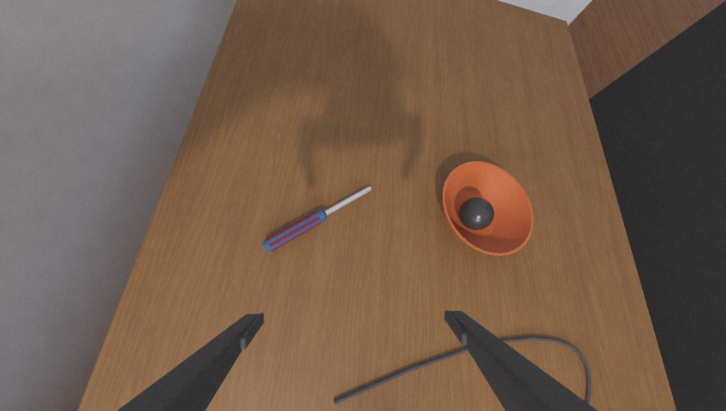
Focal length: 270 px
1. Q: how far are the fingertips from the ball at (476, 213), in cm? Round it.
24 centimetres
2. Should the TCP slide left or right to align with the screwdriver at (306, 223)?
left
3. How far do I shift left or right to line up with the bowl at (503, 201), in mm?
211 millimetres to the right
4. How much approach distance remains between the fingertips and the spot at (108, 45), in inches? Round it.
7 inches
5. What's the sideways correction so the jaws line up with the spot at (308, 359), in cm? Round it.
5 centimetres to the left
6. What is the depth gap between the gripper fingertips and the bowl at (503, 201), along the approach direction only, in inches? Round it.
9 inches
